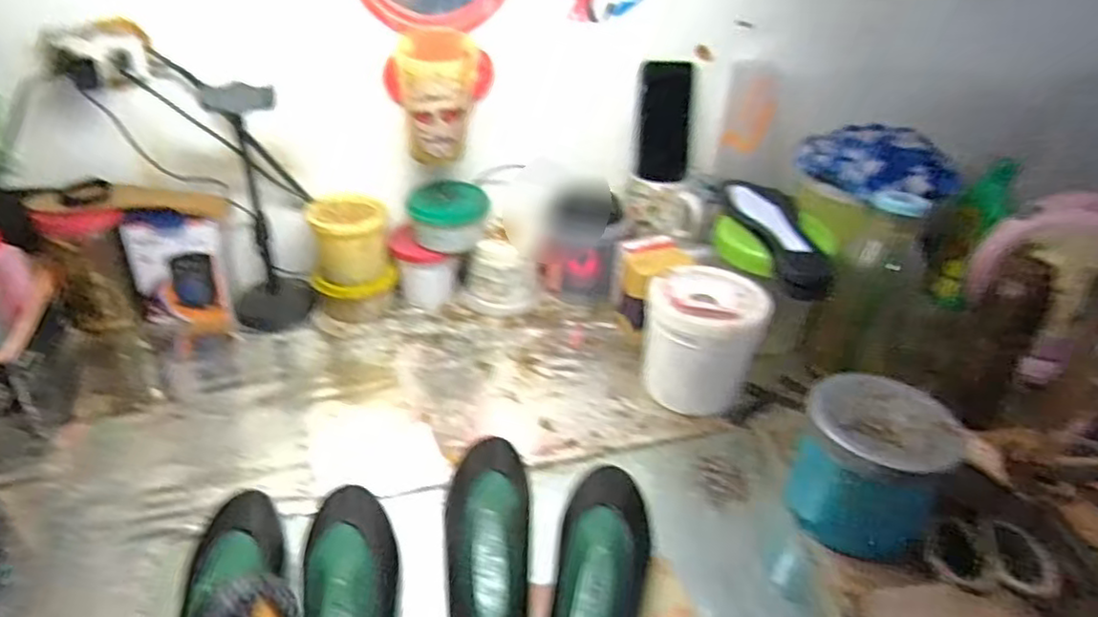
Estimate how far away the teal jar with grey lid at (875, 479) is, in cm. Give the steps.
Edge pixels: (898, 380), (853, 557)
True size across the view ≈ 17.0 cm
Apparent size = √((898 - 853)² + (557 - 380)²) = 183 px
Focal length ≈ 670 px
Distance from the camera = focal length × true size / apparent size = 670 × 17.0 / 183 = 62.2 cm
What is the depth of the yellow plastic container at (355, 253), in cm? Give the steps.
Edge pixels: (350, 193), (350, 300)
True size across the view ≈ 14.5 cm
Apparent size = 300 - 193 = 107 px
Distance from the camera = focal length × true size / apparent size = 670 × 14.5 / 107 = 90.8 cm
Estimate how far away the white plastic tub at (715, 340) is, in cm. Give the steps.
Edge pixels: (706, 265), (706, 416)
True size across the view ≈ 17.5 cm
Apparent size = 416 - 265 = 151 px
Distance from the camera = focal length × true size / apparent size = 670 × 17.5 / 151 = 77.6 cm
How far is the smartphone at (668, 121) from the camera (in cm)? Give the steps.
Edge pixels: (668, 61), (660, 183)
True size across the view ≈ 17.1 cm
Apparent size = √((668 - 660)² + (183 - 61)²) = 122 px
Distance from the camera = focal length × true size / apparent size = 670 × 17.1 / 122 = 93.9 cm
